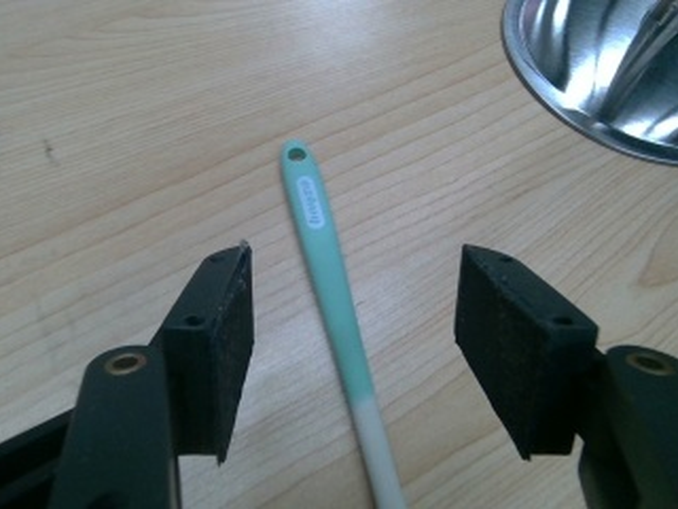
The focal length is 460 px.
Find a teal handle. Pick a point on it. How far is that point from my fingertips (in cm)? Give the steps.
Where the fingertips would meet: pixel (347, 285), depth ≈ 11.4 cm
Teal handle: pixel (301, 179), depth ≈ 18.5 cm
Ahead = object depth − fingertip depth = 18.5 − 11.4 = 7.1 cm
Right of the fingertips ≈ -1.2 cm
Down from the fingertips ≈ -3.8 cm
Total distance = √(ahead² + right² + down²) = √(7.1² + (-1.2)² + (-3.8)²) = 8.1 cm
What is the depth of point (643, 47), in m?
0.223
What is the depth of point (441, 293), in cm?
17.5
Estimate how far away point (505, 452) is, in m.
0.151
